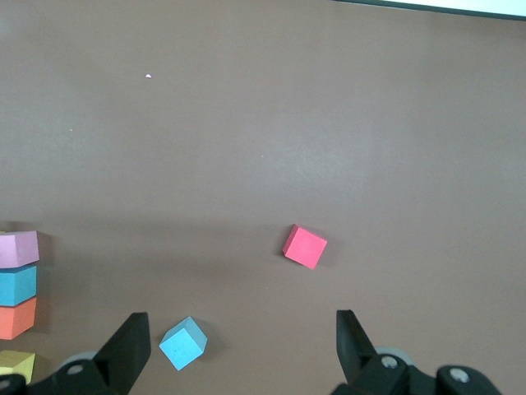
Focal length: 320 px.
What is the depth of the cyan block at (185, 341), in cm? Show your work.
Actual span ≈ 7.4 cm
Edges: (167, 356), (200, 331)
Span in the image = √((200 − 167)² + (356 − 331)²) = 41 px
Distance = focal length × actual span / span in the image = 320 × 7.4 / 41 = 57.8 cm
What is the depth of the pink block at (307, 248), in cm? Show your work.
Actual span ≈ 6.7 cm
Edges: (288, 239), (321, 255)
Span in the image = √((321 − 288)² + (255 − 239)²) = 37 px
Distance = focal length × actual span / span in the image = 320 × 6.7 / 37 = 57.9 cm
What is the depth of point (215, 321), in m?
0.646
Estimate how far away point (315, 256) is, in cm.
58.3
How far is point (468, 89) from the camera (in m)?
0.634
